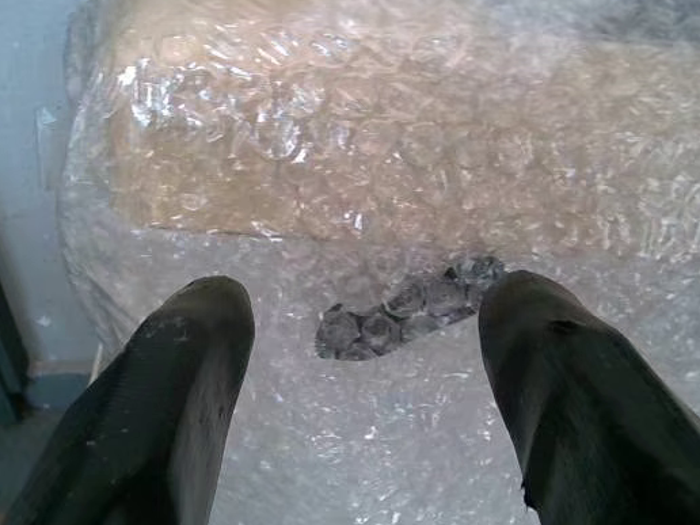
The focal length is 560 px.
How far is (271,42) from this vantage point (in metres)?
0.120

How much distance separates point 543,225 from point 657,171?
0.098ft

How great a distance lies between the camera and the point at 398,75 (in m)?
0.124

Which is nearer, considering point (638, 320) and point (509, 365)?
point (509, 365)

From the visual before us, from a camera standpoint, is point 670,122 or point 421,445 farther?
point 421,445

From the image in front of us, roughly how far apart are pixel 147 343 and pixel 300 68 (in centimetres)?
7.5

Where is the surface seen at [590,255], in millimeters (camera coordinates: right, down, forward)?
(62, -2, 144)

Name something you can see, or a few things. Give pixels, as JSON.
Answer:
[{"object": "small tear", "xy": [399, 307]}]

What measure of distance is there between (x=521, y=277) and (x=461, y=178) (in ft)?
0.133

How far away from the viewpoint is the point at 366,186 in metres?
0.132

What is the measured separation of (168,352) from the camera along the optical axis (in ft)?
0.226

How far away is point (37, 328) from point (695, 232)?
87.1 cm

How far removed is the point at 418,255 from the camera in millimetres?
142

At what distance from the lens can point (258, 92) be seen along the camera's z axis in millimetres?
122

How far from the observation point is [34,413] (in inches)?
34.00

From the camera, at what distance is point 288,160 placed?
130mm

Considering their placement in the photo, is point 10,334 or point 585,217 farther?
point 10,334

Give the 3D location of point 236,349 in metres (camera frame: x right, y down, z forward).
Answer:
(-0.018, 0.014, 0.087)
